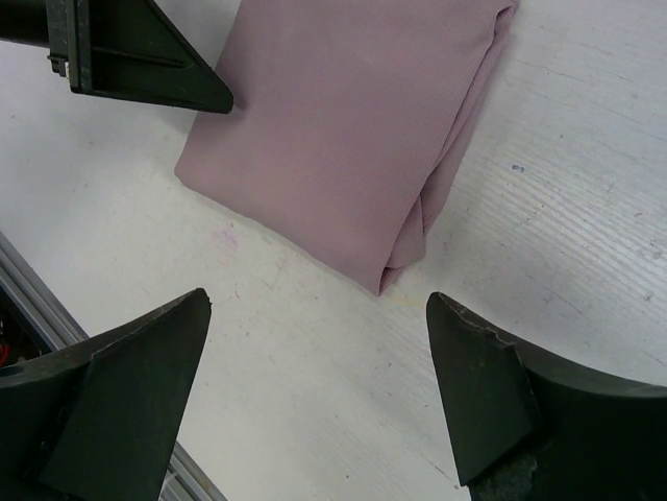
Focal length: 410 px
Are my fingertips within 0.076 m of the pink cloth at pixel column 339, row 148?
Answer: no
